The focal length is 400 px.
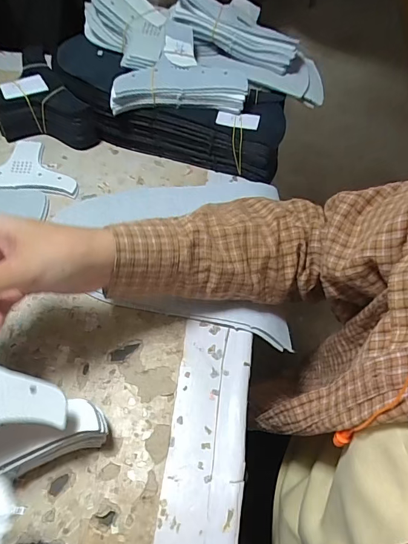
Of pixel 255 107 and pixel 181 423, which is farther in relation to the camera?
pixel 255 107

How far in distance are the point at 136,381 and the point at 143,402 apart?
0.020 meters

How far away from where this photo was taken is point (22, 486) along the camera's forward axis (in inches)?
11.56

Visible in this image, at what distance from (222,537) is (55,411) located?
14.9 centimetres

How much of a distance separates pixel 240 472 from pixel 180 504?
0.051 meters

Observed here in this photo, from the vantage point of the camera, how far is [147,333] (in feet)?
1.205

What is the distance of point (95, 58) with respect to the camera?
1.695 feet

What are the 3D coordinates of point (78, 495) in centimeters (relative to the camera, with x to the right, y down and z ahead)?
(-9.4, 16.8, 29.1)

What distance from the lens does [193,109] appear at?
457 millimetres

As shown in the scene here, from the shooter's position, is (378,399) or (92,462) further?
(92,462)

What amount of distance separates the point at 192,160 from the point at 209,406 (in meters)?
0.290

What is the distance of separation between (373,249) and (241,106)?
0.243 meters

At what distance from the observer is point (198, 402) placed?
33.2cm

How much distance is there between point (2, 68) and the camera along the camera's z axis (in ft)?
1.938

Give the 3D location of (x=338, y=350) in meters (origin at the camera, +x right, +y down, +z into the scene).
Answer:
(0.143, 0.083, 0.415)

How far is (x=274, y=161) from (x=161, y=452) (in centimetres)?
31.8

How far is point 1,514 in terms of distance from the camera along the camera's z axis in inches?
8.37

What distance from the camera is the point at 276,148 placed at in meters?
0.429

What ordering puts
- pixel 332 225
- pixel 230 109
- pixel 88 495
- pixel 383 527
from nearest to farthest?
pixel 383 527 < pixel 88 495 < pixel 332 225 < pixel 230 109

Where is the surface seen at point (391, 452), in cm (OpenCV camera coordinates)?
(11.1, 10.7, 22.7)

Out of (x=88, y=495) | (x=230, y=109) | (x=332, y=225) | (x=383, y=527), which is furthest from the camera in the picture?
(x=230, y=109)

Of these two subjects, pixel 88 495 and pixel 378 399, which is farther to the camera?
pixel 88 495

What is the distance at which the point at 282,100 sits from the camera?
0.473 meters
